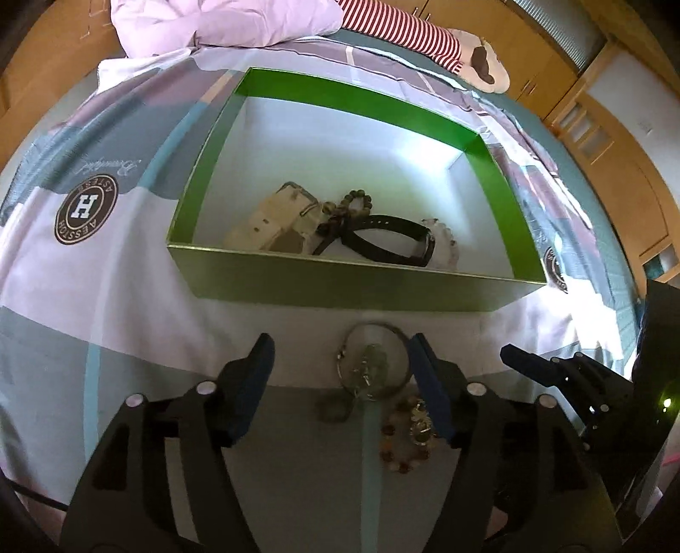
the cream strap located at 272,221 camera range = 0.139 metres
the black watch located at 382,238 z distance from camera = 0.233 metres
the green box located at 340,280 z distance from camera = 0.142 metres
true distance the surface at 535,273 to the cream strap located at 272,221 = 0.225 metres
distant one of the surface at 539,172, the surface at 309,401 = the surface at 539,172
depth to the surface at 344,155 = 0.268 metres
